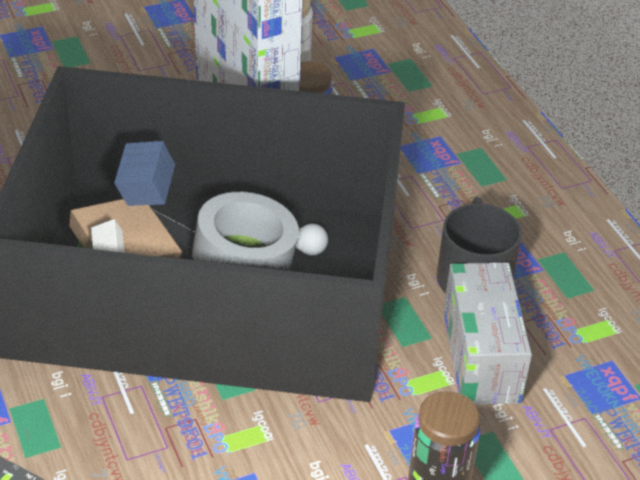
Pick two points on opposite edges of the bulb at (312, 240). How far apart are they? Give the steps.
True size ≈ 3.5 cm
Edges: (312, 224), (312, 254)
Apparent size = 254 − 224 = 30 px
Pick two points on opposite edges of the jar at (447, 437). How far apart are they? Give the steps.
True size ≈ 5.8 cm
Edges: (414, 433), (477, 441)
Apparent size = √((477 − 414)² + (441 − 433)²) = 64 px
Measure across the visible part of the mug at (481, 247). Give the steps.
True size ≈ 8.5 cm
Edges: (441, 242), (518, 252)
Apparent size = √((518 − 441)² + (252 − 242)²) = 78 px
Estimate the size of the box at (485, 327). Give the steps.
True size ≈ 15.4 cm
Edges: (474, 264), (500, 403)
Apparent size = √((500 − 474)² + (403 − 264)²) = 141 px
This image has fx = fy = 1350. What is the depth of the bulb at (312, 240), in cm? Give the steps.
Depth = focal length × true size / apparent size = 1350 × 3.5 / 30 = 157.5 cm
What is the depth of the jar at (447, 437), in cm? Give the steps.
Depth = focal length × true size / apparent size = 1350 × 5.8 / 64 = 122.3 cm
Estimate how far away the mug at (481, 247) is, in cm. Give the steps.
Depth = focal length × true size / apparent size = 1350 × 8.5 / 78 = 147.1 cm
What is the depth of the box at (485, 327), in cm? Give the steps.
Depth = focal length × true size / apparent size = 1350 × 15.4 / 141 = 147.4 cm
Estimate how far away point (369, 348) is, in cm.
136.0
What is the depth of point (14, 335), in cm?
141.3
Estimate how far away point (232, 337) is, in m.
1.374
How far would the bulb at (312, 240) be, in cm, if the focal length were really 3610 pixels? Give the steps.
Depth = focal length × true size / apparent size = 3610 × 3.5 / 30 = 421.2 cm
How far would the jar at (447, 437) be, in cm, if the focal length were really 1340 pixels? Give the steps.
Depth = focal length × true size / apparent size = 1340 × 5.8 / 64 = 121.4 cm
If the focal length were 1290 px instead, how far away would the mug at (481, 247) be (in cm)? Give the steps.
Depth = focal length × true size / apparent size = 1290 × 8.5 / 78 = 140.6 cm
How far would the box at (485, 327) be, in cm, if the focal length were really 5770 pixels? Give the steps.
Depth = focal length × true size / apparent size = 5770 × 15.4 / 141 = 630.2 cm
